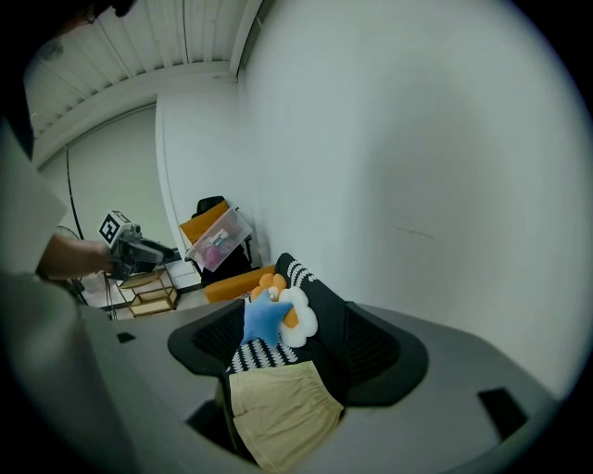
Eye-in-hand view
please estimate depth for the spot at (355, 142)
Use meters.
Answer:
0.349
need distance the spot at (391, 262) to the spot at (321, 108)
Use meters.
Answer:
0.584
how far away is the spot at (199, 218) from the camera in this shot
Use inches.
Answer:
48.9
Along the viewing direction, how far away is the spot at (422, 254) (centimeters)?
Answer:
26.1
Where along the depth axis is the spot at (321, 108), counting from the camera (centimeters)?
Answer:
41.3
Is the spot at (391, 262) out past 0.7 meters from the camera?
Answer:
No.
